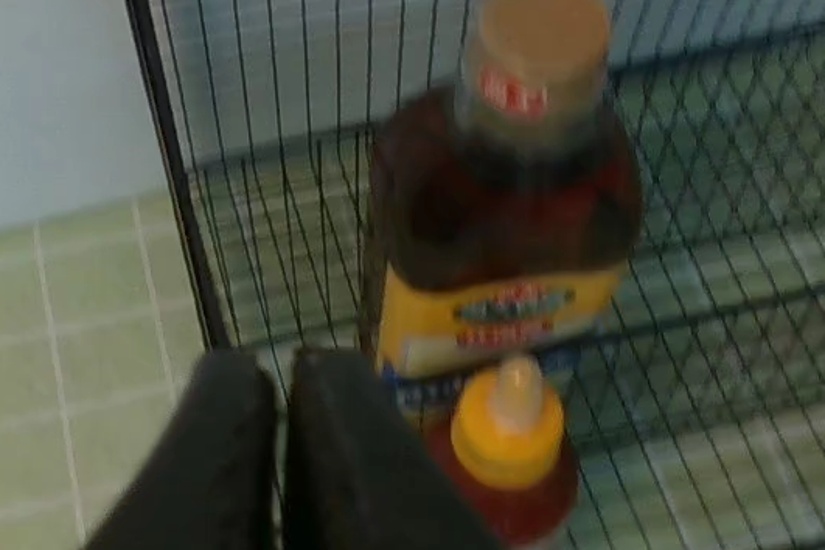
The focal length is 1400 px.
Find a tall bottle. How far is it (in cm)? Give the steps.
Position in the image: (507, 179)
Edge pixels: (372, 187), (642, 204)
Size in the image = sqrt((642 - 372)**2 + (204 - 187)**2) = 271 px
Real size ~ 7.6 cm
Depth = focal length * real size / size in the image = 1400 * 7.6 / 271 = 39.3 cm
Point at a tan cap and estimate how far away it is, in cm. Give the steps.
Position in the image: (533, 62)
Edge pixels: (472, 41), (605, 58)
Size in the image = sqrt((605 - 472)**2 + (58 - 41)**2) = 134 px
Real size ~ 3.3 cm
Depth = focal length * real size / size in the image = 1400 * 3.3 / 134 = 34.5 cm
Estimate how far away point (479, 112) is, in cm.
37.1
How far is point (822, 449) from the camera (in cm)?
57.4
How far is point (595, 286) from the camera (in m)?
0.412
